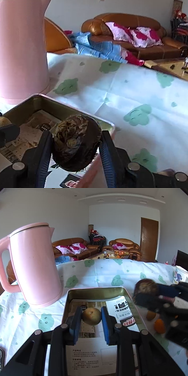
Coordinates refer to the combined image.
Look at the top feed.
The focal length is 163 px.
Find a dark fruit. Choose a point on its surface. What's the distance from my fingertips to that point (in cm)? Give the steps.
Where the fingertips would meet: pixel (75, 138), depth ≈ 12.9 cm
Dark fruit: pixel (76, 147), depth ≈ 9.8 cm
Forward = object depth − fingertip depth = 9.8 − 12.9 = -3.1 cm
Right of the fingertips ≈ 0.0 cm
Down from the fingertips ≈ -0.3 cm
Total distance = √(forward² + right² + down²) = √((-3.1)² + 0.0² + (-0.3)²) = 3.1 cm
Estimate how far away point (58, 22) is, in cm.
240.5
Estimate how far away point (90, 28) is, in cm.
240.4
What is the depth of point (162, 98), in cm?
31.1
